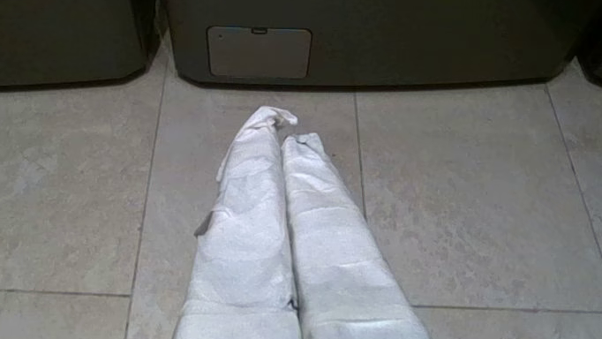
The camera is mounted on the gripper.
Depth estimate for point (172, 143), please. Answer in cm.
99.9
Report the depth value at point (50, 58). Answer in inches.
38.1
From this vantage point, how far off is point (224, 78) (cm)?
104.1
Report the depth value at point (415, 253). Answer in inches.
36.1
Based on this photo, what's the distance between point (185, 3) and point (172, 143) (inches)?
9.6
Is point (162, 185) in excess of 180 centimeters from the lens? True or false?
False.
